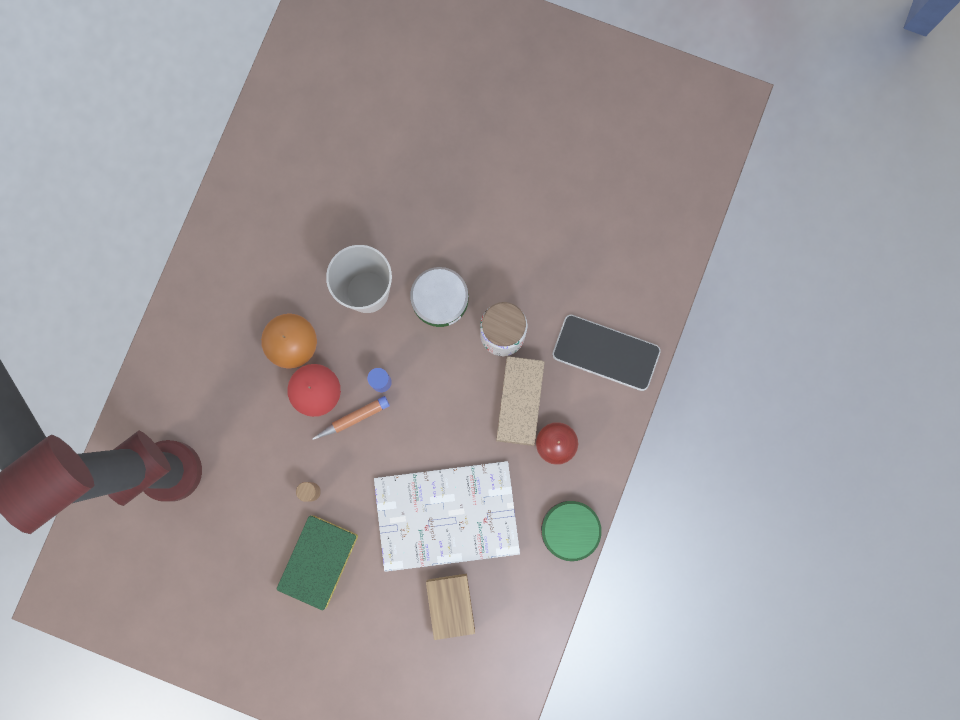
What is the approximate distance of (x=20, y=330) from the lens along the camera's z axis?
231.0 cm

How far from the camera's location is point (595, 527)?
4.948ft

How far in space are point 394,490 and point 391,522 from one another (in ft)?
0.151

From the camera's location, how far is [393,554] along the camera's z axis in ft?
5.004

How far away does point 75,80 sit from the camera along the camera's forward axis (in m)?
2.382

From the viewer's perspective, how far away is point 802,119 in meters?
2.369

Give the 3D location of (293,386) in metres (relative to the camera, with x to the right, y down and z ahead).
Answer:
(-0.264, 0.038, 1.506)

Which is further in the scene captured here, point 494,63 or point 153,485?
point 494,63

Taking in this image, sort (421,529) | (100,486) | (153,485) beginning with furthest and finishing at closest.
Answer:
(421,529)
(153,485)
(100,486)

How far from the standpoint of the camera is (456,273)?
155.8 centimetres

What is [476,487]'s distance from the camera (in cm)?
153.7

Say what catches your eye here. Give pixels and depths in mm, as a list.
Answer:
- phone (606,352): 1567 mm
- block (450,606): 1482 mm

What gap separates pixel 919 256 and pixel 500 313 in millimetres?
1275

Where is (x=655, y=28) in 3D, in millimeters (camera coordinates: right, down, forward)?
(396, -748, 2396)

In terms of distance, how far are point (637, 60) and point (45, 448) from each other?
105.2 centimetres

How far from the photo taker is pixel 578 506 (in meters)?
1.512

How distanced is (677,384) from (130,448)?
128.9cm

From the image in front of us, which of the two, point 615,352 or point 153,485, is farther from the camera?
point 615,352
